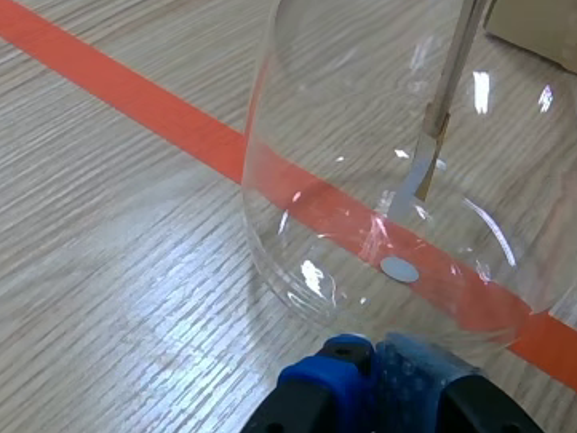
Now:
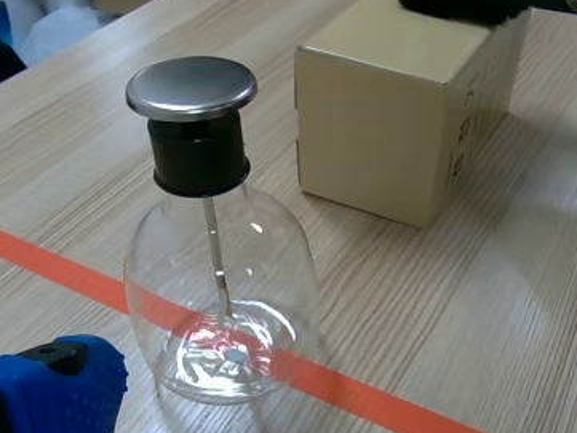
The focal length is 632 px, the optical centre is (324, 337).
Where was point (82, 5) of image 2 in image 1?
out of view
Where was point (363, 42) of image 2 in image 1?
out of view
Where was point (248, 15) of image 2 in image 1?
out of view
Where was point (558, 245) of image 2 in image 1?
out of view
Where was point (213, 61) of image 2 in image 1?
out of view
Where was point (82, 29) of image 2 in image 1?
out of view
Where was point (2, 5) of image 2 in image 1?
out of view
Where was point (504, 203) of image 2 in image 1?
out of view
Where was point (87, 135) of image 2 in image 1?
out of view
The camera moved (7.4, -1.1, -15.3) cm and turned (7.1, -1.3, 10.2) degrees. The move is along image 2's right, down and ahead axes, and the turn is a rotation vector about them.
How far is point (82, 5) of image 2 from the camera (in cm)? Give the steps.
Same point in image 1: out of view, so can't triangulate
Depth ≈ 209.3 cm
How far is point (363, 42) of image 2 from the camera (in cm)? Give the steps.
Same point in image 1: out of view, so can't triangulate
Depth ≈ 37.1 cm
